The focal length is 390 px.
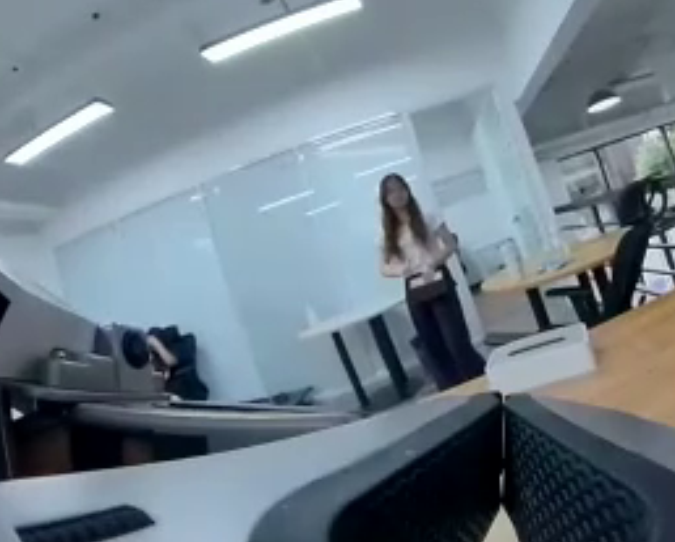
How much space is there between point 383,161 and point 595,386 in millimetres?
3156

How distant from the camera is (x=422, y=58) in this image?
323.2 centimetres

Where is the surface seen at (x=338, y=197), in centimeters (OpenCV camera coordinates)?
(-0.4, -64.9, 363.3)

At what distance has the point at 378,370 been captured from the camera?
11.450 ft

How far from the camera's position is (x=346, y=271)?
366.4cm

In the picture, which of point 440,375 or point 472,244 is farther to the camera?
point 472,244

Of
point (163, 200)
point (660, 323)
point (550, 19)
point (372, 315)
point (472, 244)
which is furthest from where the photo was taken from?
point (163, 200)

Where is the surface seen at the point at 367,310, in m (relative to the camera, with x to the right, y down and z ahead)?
(0.232, 0.316, 3.279)

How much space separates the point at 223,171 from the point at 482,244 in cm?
254.8

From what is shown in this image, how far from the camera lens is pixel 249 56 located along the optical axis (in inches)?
144.01

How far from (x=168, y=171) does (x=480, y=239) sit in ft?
10.169

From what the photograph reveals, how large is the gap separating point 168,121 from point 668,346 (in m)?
4.401

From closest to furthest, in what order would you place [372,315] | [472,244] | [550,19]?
[550,19], [372,315], [472,244]

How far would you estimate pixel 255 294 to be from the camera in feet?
12.815

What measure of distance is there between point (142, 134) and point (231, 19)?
1492 millimetres

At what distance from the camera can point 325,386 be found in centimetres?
382.3

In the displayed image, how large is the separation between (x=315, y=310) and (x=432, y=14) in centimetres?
292.2

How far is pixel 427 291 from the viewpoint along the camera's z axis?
2.187 m

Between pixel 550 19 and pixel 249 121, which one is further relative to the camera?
pixel 249 121

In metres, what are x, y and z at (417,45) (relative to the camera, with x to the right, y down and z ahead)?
(0.608, -2.043, 3.231)

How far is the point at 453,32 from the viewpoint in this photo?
122.93 inches

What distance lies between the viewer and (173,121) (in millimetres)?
3936

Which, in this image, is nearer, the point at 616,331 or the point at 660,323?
the point at 660,323
